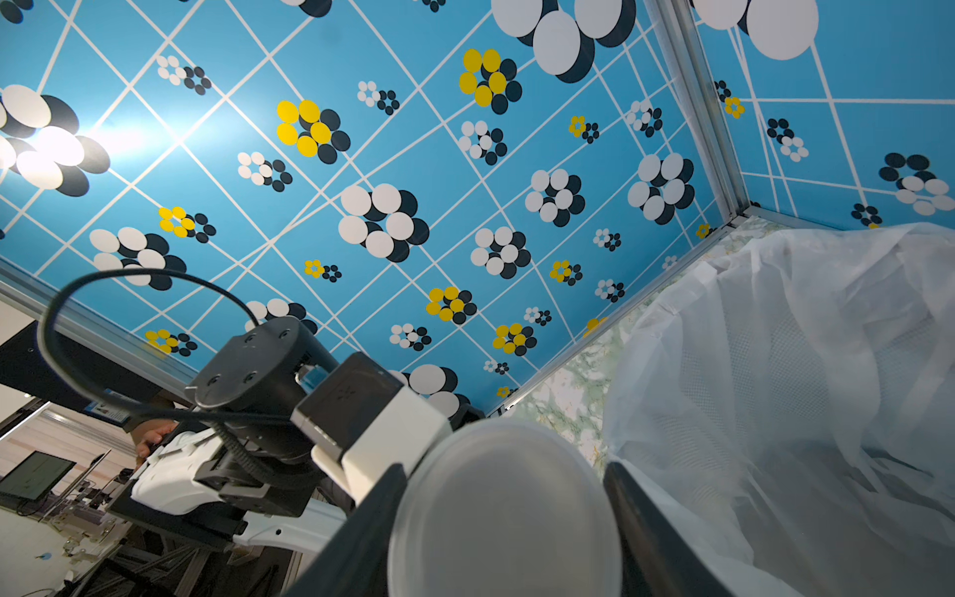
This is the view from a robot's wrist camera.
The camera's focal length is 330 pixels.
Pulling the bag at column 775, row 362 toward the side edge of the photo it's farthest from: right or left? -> left
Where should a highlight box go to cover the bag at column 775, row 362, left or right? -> right
